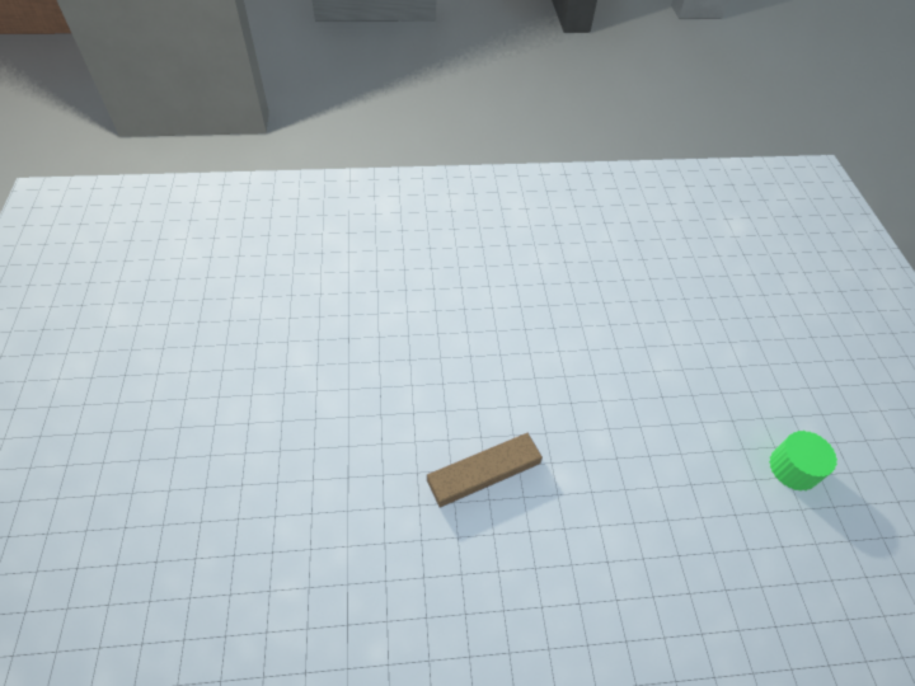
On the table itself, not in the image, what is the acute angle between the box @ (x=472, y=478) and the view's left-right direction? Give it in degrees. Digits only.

25

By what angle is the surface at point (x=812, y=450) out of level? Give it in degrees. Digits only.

0

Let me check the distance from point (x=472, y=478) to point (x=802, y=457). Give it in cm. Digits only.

22

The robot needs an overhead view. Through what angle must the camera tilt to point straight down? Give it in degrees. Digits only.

36

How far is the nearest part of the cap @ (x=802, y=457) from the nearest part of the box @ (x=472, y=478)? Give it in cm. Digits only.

16

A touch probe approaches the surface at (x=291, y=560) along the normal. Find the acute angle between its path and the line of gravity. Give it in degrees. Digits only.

0

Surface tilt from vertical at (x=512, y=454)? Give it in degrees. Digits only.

90

